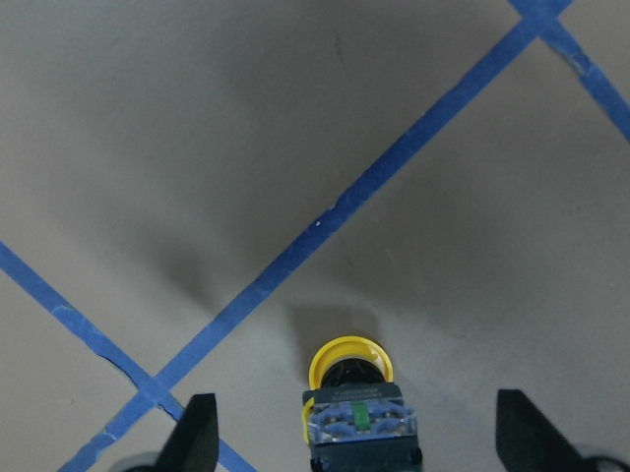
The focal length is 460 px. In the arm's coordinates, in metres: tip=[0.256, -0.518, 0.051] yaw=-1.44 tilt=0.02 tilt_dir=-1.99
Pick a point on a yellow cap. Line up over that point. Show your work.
Yellow cap: at (342, 348)
Where the gripper would land: (353, 401)
Error right in the picture ≈ -0.001 m
Error up in the picture ≈ 0.001 m
Picture right, in the arm's axes = (cos(yaw), sin(yaw)) = (cos(-1.44), sin(-1.44)) = (0.130, -0.991)
Picture up, in the arm's axes = (-sin(yaw), cos(yaw)) = (0.991, 0.130)
Move = error right · picture right + error up · picture up = -0.001 · (0.130, -0.991) + 0.001 · (0.991, 0.130) = (0.001, 0.001) m
Goal = tip + move = (0.256, -0.518) + (0.001, 0.001) = (0.257, -0.517) m
Length of the move = √(0.001² + 0.001²) = 0.001 m
Lined up already (within 0.02 m)? 0.001 < 0.02, so yes
